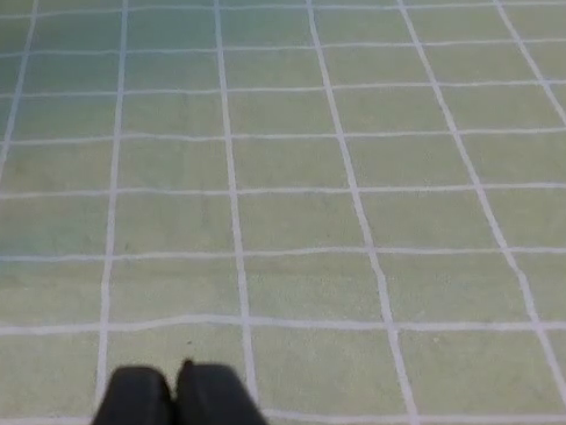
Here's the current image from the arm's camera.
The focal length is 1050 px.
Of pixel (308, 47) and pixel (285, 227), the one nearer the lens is pixel (285, 227).
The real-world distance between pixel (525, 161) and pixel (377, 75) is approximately 0.09 metres.
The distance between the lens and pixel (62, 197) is 0.42 metres.
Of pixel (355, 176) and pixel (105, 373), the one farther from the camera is pixel (355, 176).
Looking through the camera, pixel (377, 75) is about 0.50 metres away.
